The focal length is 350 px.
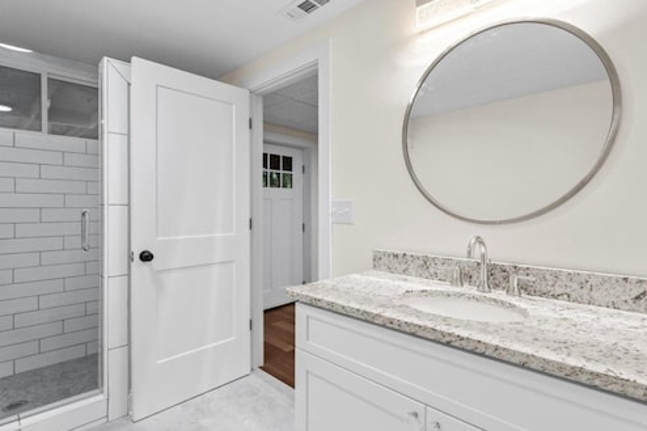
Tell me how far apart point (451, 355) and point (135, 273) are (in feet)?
5.82

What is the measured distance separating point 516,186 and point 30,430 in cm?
245

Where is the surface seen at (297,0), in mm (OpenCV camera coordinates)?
(-129, -1091, 1758)

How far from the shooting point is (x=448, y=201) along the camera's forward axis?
4.78ft

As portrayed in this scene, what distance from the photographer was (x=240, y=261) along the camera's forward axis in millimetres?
2479

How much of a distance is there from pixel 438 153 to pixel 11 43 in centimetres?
270

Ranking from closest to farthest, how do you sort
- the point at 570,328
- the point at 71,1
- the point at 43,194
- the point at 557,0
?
the point at 570,328
the point at 557,0
the point at 71,1
the point at 43,194

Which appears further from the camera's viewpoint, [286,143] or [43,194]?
[286,143]

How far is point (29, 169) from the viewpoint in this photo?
237 cm

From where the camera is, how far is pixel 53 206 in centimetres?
249

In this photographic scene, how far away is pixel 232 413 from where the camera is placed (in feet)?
6.72

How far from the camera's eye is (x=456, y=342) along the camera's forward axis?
854 millimetres

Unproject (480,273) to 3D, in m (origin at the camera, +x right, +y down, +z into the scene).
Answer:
(0.59, 0.21, 1.30)

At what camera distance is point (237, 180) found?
245cm

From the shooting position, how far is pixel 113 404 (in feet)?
6.46

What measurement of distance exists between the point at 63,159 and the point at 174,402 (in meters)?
1.86

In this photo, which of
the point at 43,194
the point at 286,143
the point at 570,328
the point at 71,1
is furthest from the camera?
the point at 286,143

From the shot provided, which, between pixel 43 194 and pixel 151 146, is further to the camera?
pixel 43 194

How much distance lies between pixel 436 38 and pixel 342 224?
0.98 m

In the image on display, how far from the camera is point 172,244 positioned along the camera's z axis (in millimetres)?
2129

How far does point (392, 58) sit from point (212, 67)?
154 centimetres

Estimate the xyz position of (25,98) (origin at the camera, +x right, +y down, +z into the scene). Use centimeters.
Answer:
(-203, -80, 238)

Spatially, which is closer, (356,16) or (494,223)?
(494,223)
